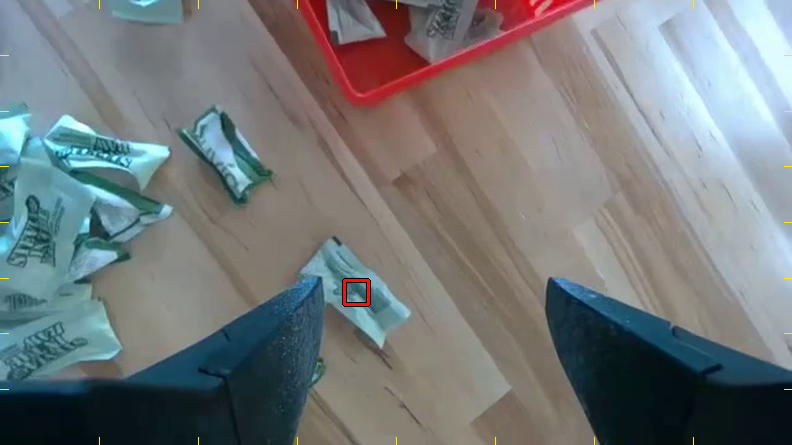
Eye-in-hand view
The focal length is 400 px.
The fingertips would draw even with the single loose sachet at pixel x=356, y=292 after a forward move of 100 millimeters.
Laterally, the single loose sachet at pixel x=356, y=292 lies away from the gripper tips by 36 millimeters left.
